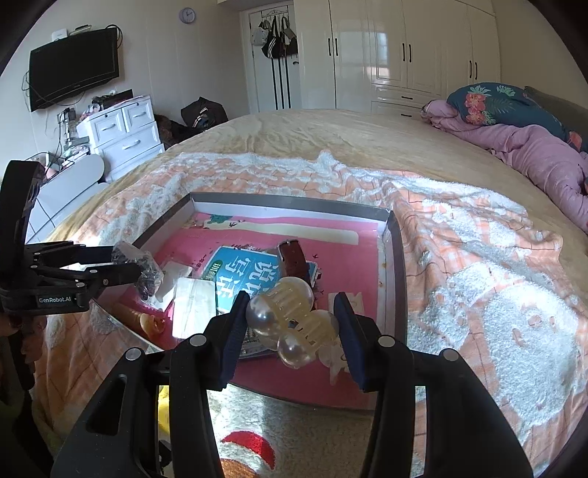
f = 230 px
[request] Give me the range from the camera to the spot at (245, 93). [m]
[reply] 2.824 m
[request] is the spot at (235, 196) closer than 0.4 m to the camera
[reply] yes
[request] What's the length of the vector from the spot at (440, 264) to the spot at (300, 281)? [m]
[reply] 0.184 m
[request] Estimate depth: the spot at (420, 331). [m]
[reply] 0.164 m
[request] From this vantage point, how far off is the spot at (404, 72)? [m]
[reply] 1.665 m
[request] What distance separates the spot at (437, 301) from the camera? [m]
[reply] 0.172 m
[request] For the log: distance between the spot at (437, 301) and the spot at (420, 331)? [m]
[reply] 0.032 m
